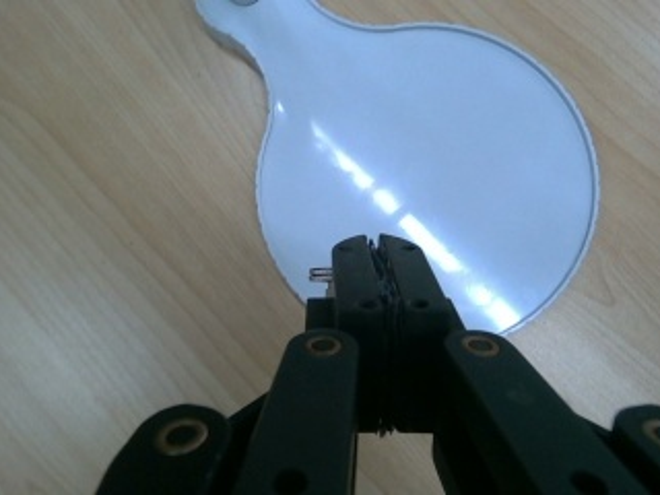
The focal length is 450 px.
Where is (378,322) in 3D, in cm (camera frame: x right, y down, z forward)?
(0.9, 1.4, 8.1)

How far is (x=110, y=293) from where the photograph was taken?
0.244m

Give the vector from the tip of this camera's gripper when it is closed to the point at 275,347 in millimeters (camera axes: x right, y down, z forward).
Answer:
(-38, 45, 120)

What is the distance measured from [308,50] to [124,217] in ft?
0.443

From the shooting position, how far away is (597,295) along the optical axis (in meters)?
0.220

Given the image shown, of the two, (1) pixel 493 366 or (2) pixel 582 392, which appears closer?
(1) pixel 493 366

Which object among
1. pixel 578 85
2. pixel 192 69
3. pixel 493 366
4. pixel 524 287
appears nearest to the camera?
pixel 493 366

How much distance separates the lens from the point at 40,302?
24.7 cm

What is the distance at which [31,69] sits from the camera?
26.4 centimetres

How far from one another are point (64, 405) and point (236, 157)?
161 mm

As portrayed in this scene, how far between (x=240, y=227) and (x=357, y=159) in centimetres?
7.2

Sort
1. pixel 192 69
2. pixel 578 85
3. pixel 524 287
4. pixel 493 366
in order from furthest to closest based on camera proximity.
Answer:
pixel 192 69 → pixel 578 85 → pixel 524 287 → pixel 493 366

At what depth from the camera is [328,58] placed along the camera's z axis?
23.7cm

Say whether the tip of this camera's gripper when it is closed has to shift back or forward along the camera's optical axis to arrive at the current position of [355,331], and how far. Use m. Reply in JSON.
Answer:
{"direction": "back", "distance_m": 0.031}

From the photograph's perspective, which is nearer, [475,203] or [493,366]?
[493,366]

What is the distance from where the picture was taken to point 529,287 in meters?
0.213

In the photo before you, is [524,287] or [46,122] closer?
[524,287]

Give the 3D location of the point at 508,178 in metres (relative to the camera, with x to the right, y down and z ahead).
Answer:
(0.088, -0.034, 0.221)

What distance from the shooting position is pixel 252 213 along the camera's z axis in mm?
242

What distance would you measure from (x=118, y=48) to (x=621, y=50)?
27.9 centimetres

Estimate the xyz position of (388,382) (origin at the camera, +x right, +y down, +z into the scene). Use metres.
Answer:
(0.011, 0.025, 0.083)

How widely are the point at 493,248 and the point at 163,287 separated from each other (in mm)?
172

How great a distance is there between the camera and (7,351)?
24.5 cm

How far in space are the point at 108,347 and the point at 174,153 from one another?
0.364 feet

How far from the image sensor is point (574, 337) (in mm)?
219

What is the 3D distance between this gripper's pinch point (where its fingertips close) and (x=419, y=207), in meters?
0.119

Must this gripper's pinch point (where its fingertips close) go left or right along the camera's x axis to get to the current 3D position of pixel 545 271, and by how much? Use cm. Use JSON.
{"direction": "right", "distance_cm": 9.3}
